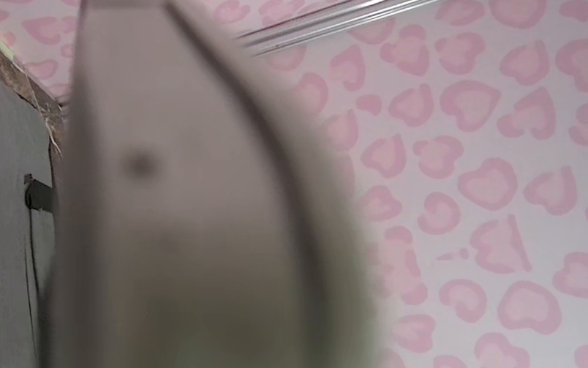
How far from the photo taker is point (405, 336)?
0.80 m

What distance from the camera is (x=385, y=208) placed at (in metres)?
0.85

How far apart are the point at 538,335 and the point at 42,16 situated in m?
0.79

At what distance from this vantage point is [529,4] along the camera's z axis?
36.17 inches

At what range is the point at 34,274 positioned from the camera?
49.0 centimetres

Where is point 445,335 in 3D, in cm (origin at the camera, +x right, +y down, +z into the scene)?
(19.9, 20.5, 80.4)

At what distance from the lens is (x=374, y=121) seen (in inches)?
34.68

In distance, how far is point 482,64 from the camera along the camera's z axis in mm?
900

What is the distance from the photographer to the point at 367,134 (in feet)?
2.87

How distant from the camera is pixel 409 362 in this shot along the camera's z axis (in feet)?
2.61

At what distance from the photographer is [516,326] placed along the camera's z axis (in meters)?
0.81

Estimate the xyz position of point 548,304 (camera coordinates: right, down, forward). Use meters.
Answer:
(0.318, 0.157, 0.813)

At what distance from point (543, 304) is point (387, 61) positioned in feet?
1.29

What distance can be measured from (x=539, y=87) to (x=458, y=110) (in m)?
0.10

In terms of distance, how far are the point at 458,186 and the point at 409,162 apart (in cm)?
7.2

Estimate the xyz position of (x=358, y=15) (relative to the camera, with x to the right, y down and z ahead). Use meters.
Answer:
(0.088, -0.253, 0.903)
